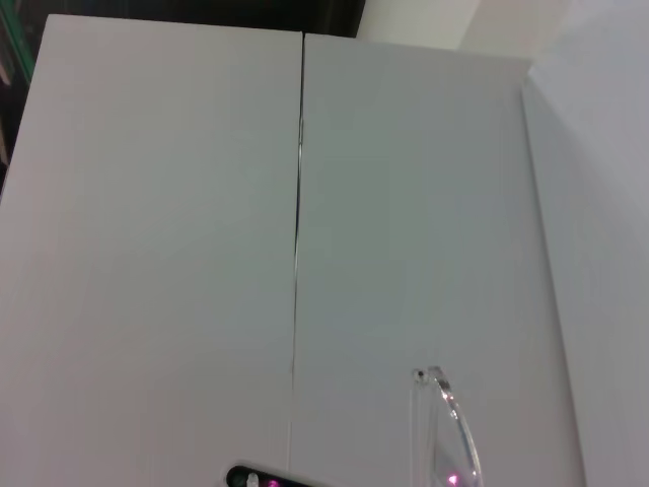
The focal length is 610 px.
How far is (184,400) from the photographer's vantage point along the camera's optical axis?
734 mm

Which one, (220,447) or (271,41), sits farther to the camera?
(271,41)

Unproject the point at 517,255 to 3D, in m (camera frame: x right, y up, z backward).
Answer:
(0.261, -0.015, -0.863)

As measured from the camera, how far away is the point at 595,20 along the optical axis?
763mm

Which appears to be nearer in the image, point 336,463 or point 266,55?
point 336,463

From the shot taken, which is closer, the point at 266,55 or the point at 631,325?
the point at 631,325

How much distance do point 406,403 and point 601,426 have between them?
230 mm

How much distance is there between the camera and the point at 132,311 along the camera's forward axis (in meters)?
0.771

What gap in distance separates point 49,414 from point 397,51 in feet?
2.323

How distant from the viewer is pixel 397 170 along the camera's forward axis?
892 mm

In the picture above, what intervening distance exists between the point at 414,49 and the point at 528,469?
2.084 feet

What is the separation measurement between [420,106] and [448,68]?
8.8 centimetres

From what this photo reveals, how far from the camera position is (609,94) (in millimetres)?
727

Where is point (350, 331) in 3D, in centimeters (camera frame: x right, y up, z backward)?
(2.4, -11.2, -79.1)

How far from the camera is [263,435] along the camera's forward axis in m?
0.728

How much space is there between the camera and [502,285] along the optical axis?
84.2 cm

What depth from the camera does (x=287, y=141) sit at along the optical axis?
0.892 meters

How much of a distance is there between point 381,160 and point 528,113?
242 millimetres

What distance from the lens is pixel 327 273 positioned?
0.819 meters

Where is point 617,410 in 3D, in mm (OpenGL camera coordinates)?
(324, -188, -703)

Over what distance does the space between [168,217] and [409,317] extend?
348 millimetres
